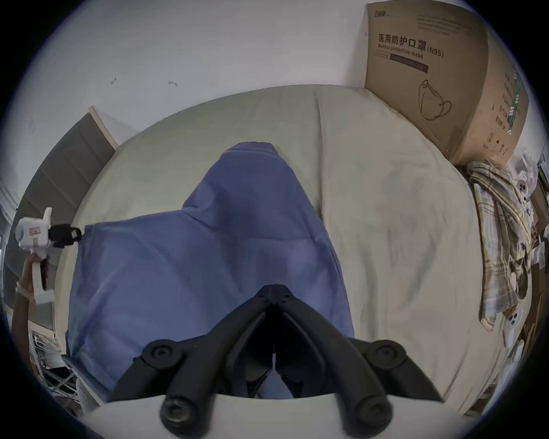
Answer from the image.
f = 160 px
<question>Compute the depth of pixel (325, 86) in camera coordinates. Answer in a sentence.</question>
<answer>The estimated depth of pixel (325, 86) from the camera is 53.6 cm.</answer>
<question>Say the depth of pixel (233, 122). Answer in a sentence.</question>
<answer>Looking through the camera, pixel (233, 122) is about 38.4 cm away.</answer>
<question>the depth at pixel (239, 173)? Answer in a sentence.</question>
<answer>From where the picture was taken, pixel (239, 173) is about 21.7 cm away.</answer>
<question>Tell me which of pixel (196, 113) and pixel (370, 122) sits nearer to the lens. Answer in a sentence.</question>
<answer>Looking at pixel (196, 113) and pixel (370, 122), the camera sits closer to pixel (370, 122).</answer>
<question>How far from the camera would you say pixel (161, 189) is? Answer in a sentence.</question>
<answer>Judging by eye, pixel (161, 189) is 27.9 cm from the camera.</answer>
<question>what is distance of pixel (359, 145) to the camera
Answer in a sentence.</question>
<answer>Along the camera's viewing axis, pixel (359, 145) is 27.2 cm out.</answer>
